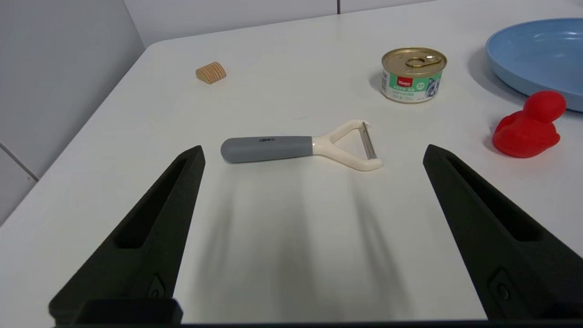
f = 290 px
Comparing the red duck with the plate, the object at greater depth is the plate.
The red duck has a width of 3.6 centimeters.
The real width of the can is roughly 5.7 centimeters.
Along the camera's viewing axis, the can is 30.8 centimeters out.
